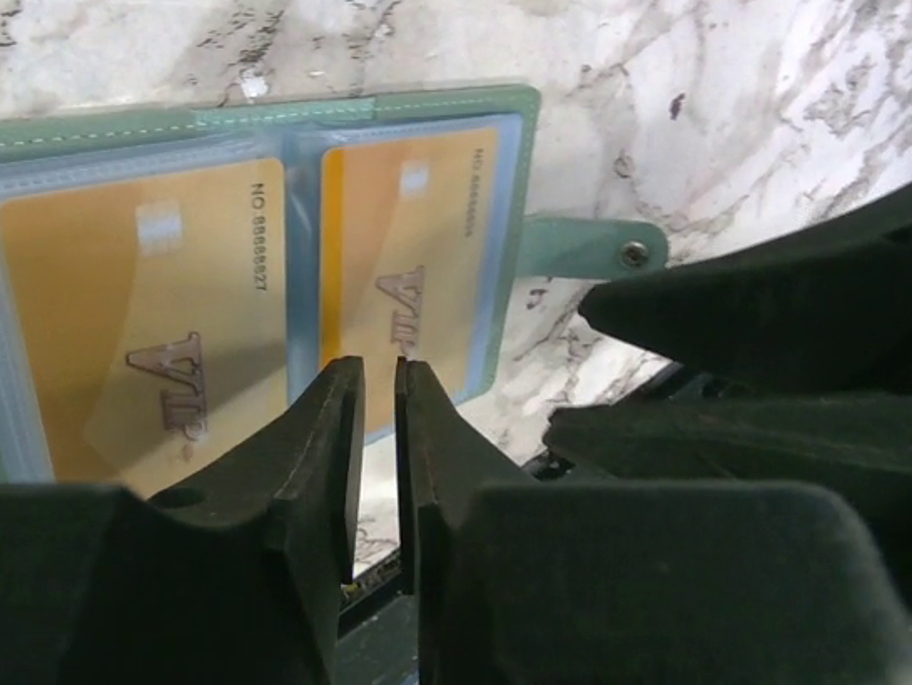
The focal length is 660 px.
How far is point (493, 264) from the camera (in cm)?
20.1
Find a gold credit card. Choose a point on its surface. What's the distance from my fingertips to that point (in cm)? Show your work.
Where the fingertips would meet: at (380, 375), depth ≈ 14.9 cm
Gold credit card: at (146, 279), depth ≈ 12.8 cm
Ahead = object depth - fingertip depth = 12.8 - 14.9 = -2.1 cm
Right of the fingertips ≈ -4.5 cm
Down from the fingertips ≈ -2.1 cm
Distance = √(ahead² + right² + down²) = √((-2.1)² + (-4.5)² + (-2.1)²) = 5.4 cm
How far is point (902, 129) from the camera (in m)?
0.426
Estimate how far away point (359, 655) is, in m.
0.263
